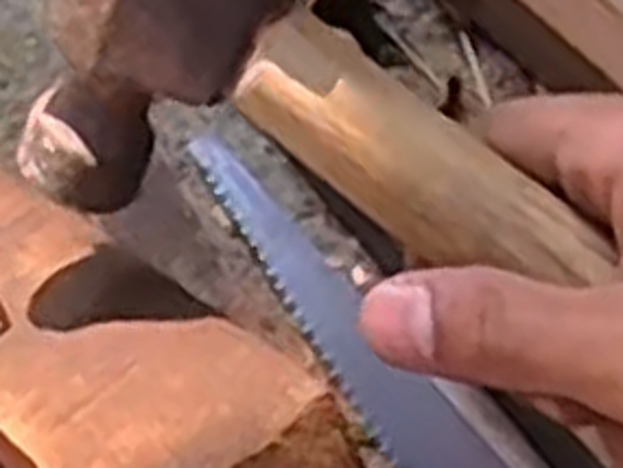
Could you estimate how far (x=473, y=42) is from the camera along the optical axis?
3.255 ft

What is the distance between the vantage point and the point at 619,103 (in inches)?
11.83

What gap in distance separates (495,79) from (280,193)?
0.17m

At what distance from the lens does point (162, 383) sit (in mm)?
356

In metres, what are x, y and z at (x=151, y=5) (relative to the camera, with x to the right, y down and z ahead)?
(-0.034, -0.049, 0.327)

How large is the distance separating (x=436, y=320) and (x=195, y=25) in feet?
0.27

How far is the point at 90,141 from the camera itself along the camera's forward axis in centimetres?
35.3

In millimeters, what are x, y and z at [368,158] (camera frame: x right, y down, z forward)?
(12, -16, 317)

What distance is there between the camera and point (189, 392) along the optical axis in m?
0.35

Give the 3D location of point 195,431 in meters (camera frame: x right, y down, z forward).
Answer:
(-0.026, 0.044, 0.340)

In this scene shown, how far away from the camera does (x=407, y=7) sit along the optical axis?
3.293ft

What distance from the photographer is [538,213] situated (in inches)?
12.27

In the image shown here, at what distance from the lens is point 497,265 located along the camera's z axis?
1.023ft

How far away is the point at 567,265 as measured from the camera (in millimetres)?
310

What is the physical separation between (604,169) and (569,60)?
64.3 cm
